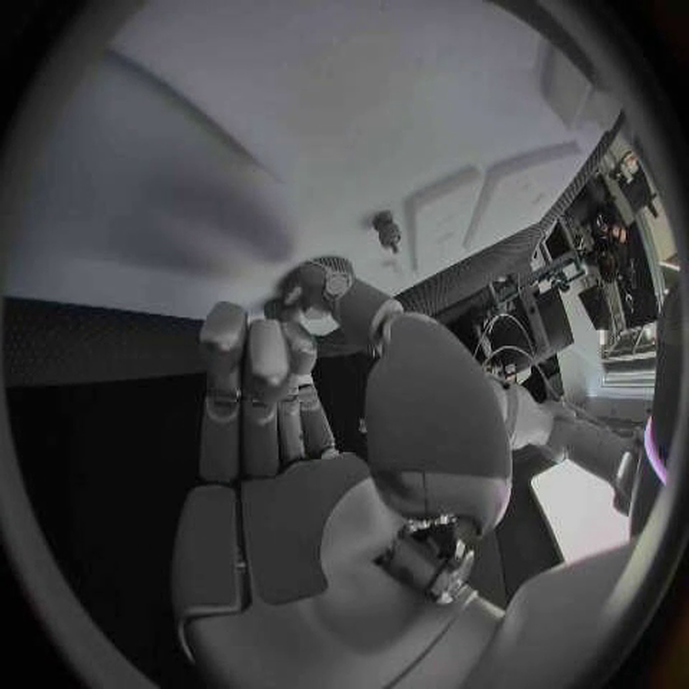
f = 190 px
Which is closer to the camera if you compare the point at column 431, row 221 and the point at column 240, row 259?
the point at column 240, row 259
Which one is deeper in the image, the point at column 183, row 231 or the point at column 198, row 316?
the point at column 198, row 316
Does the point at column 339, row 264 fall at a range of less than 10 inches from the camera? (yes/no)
yes
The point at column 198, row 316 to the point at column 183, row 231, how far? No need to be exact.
approx. 3 inches
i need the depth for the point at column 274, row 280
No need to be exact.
approx. 5 inches
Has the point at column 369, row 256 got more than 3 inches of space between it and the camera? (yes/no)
yes
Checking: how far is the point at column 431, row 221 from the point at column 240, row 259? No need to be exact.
approx. 5 inches
